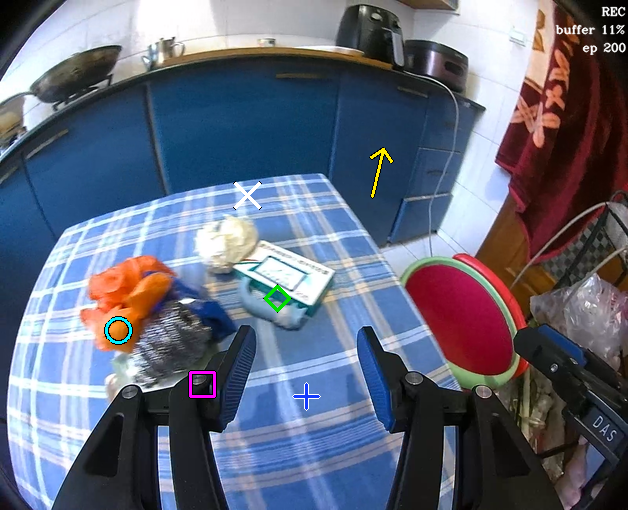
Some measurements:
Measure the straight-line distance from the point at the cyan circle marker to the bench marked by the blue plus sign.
5.7 in.
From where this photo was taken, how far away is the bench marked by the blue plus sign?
6.7 in.
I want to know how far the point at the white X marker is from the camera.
14.3 in.
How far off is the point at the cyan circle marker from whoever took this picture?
4.6 in.
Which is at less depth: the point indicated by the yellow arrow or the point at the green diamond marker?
The point at the green diamond marker.
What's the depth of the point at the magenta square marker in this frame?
2.8 in.
